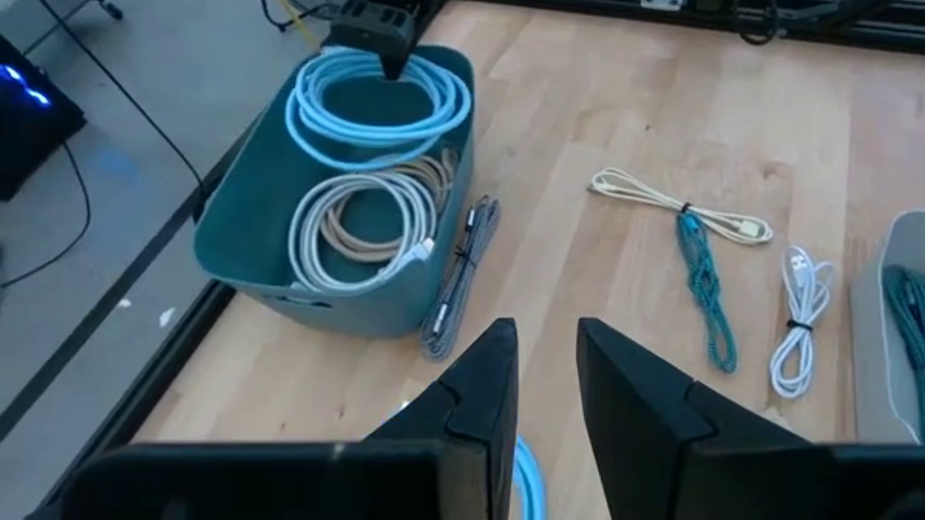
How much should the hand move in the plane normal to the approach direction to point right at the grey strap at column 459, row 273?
46 millimetres to the left, 128 millimetres down
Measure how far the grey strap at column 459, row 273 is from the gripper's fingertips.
about 362 millimetres
